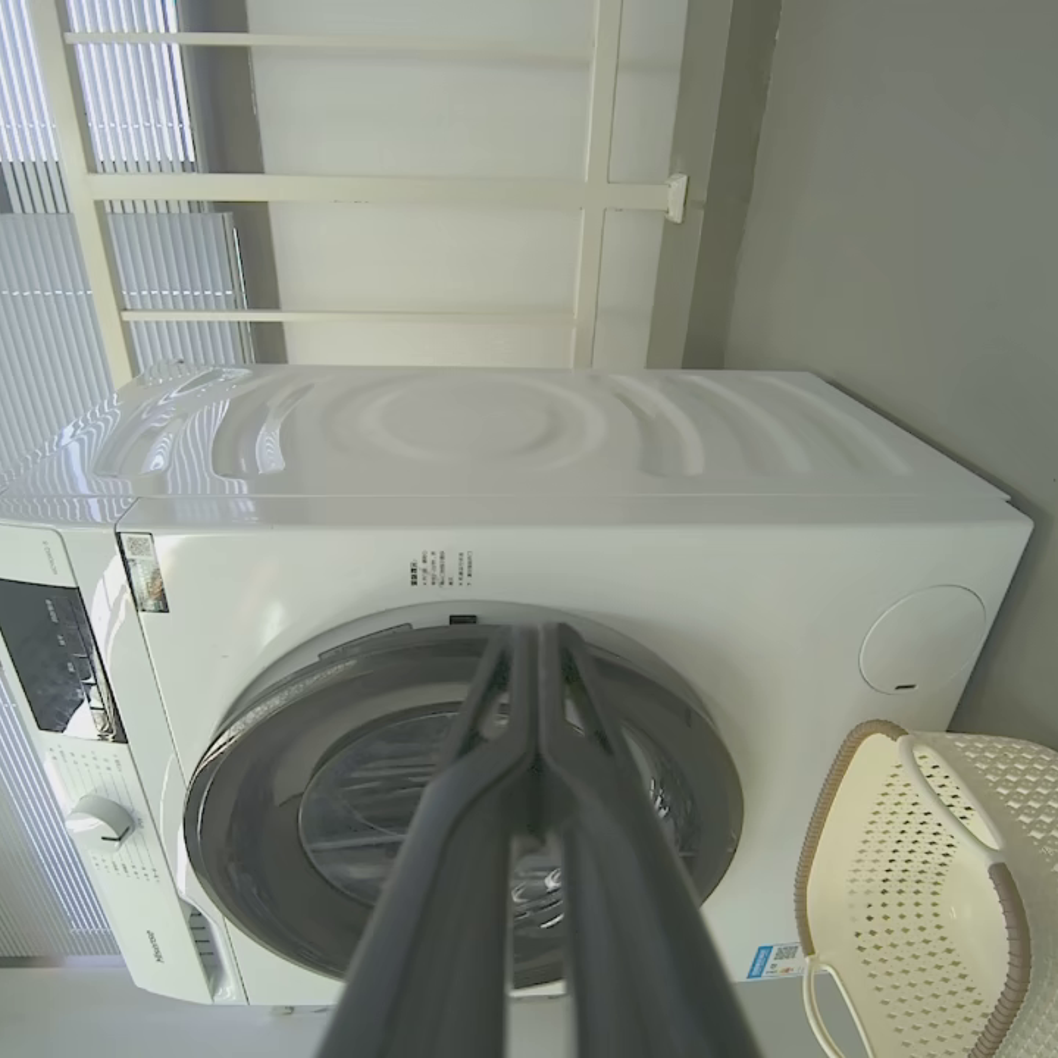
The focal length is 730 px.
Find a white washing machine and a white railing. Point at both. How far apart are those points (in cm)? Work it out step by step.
White washing machine: pixel (256, 560), depth ≈ 46.8 cm
White railing: pixel (93, 188), depth ≈ 94.8 cm
Gap in the image plane ≈ 61.0 cm
Depth gap = 94.8 − 46.8 = 48.0 cm
Distance = √(gap in the image plane² + depth gap²) = √(61.0² + 48.0²) = 77.6 cm
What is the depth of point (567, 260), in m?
1.190
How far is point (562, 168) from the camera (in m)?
1.121
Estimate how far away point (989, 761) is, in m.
0.448
